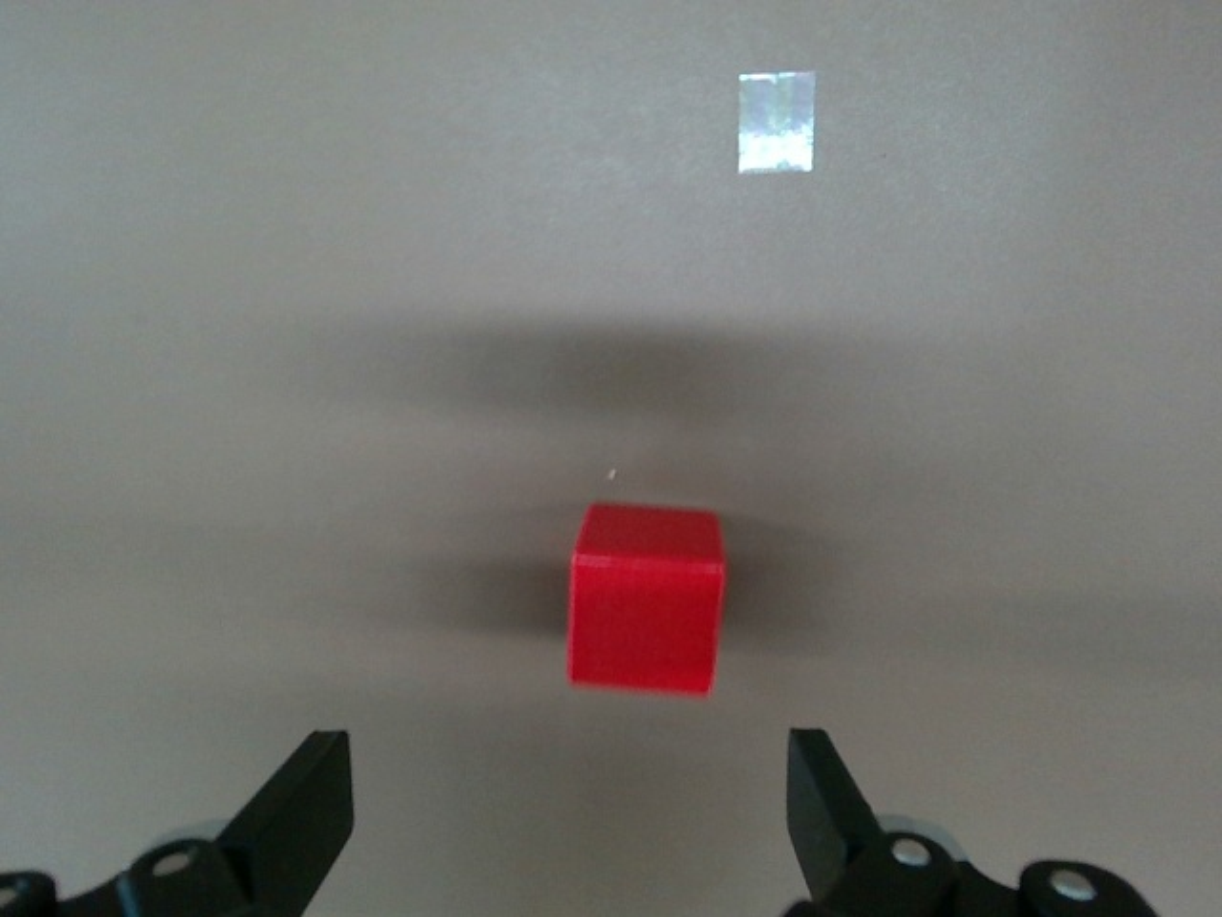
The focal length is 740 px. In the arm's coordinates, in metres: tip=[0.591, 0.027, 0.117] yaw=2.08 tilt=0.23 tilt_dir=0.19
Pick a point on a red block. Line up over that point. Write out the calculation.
Red block: at (646, 583)
Where the gripper would land: (602, 586)
Gap right in the image: about 0.014 m
Gap up in the image: about 0.001 m
Image right, in the arm's axes = (cos(yaw), sin(yaw)) = (cos(2.08), sin(2.08)) = (-0.487, 0.873)
Image up, in the arm's axes = (-sin(yaw), cos(yaw)) = (-0.873, -0.487)
Move = gap right * image right + gap up * image up = 0.014 * (-0.487, 0.873) + 0.001 * (-0.873, -0.487) = (-0.008, 0.012) m
Target = tip + move = (0.591, 0.027) + (-0.008, 0.012) = (0.583, 0.039) m
Distance to move = sqrt((-0.008)^2 + 0.012^2) = 0.014 m
Lined up before moving (within 0.02 m)? 0.014 < 0.02, so yes
